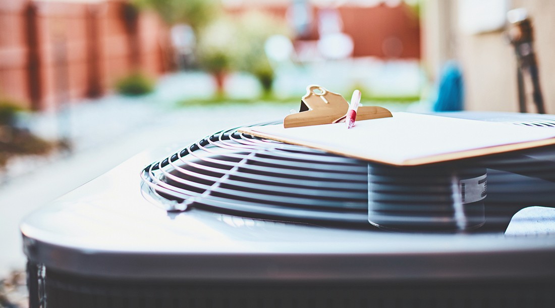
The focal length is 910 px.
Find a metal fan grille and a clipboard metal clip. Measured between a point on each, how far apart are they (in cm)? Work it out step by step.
Metal fan grille: pixel (261, 180), depth: about 111.9 cm
Clipboard metal clip: pixel (328, 109), depth: about 121.9 cm
Gap across the image: about 12.8 cm
Depth gap = 121.9 - 111.9 = 10.0 cm
Total distance = sqrt(gap across the image^2 + depth gap^2) = sqrt(12.8^2 + 10.0^2) = 16.2 cm
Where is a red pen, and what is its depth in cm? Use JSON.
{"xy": [353, 108], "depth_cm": 120.1}
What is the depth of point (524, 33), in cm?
168.2
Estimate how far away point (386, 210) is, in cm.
107.2
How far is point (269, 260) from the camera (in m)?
1.007
